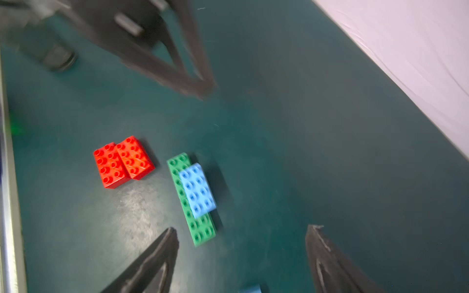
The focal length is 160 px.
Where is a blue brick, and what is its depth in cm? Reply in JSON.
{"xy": [191, 175], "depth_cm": 25.4}
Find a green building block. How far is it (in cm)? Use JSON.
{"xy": [201, 226], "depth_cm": 25.1}
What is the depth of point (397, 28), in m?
0.339
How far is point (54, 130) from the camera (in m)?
0.310
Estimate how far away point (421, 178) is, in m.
0.312
